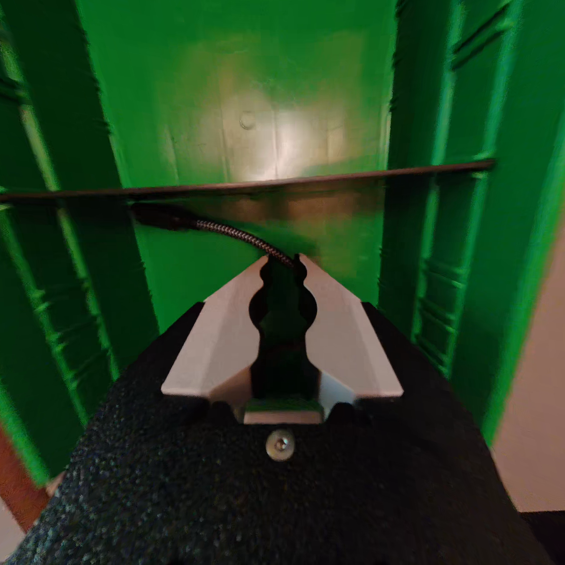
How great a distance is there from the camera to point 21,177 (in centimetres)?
10.7

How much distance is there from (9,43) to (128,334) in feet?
0.506

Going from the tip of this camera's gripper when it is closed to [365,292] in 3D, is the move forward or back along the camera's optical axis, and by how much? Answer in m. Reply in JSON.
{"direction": "forward", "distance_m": 0.031}

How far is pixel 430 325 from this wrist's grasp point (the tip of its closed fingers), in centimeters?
9.1

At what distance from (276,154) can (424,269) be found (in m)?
0.116

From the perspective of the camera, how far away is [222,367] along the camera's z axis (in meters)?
0.070

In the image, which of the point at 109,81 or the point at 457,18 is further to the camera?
the point at 109,81

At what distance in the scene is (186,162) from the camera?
160mm

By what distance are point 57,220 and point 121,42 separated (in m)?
0.115

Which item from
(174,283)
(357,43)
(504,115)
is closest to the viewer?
(504,115)

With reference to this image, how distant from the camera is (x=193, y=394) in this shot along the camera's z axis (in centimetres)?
6.3

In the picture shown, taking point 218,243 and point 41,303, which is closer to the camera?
point 41,303

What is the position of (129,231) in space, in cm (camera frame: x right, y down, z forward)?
(-10.9, -3.6, 16.8)

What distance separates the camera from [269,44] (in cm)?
14.1

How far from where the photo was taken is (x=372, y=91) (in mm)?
148

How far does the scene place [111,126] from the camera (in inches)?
6.09

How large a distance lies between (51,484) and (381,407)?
1.293ft

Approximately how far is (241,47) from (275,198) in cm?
8.7

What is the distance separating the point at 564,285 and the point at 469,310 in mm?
165

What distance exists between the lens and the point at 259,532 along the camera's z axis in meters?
0.039

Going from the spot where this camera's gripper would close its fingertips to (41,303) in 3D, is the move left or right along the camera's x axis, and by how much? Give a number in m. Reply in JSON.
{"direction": "left", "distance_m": 0.116}

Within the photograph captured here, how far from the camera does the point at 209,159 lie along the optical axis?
0.159 m

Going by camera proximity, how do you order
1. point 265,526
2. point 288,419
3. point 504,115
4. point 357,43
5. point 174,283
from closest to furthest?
point 265,526, point 504,115, point 357,43, point 174,283, point 288,419

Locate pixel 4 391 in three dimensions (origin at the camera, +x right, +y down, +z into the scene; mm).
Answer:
(-118, 46, 101)

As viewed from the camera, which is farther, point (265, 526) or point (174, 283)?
point (174, 283)

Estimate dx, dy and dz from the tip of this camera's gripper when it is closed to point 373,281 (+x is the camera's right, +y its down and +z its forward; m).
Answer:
(0.070, 0.013, 0.028)

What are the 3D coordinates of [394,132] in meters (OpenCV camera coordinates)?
(0.070, -0.094, 0.148)
